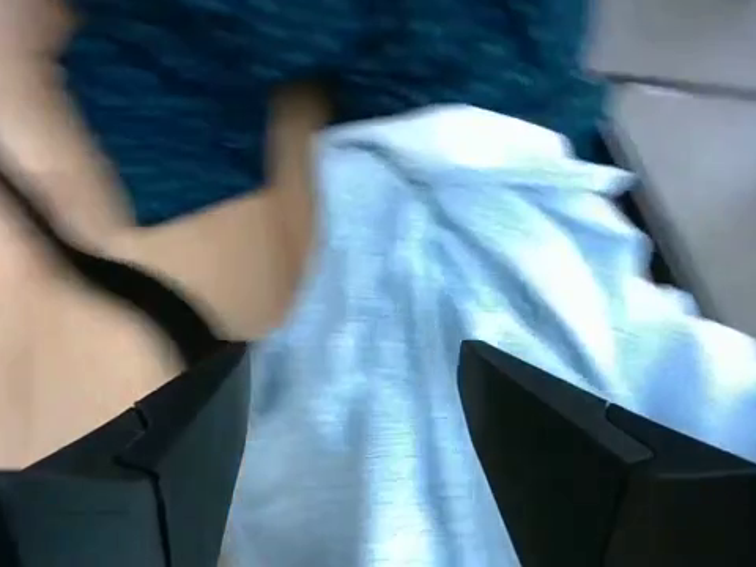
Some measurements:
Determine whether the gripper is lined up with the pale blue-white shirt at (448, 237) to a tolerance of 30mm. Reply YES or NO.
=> NO
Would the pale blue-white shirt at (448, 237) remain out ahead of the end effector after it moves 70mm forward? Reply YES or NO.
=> YES
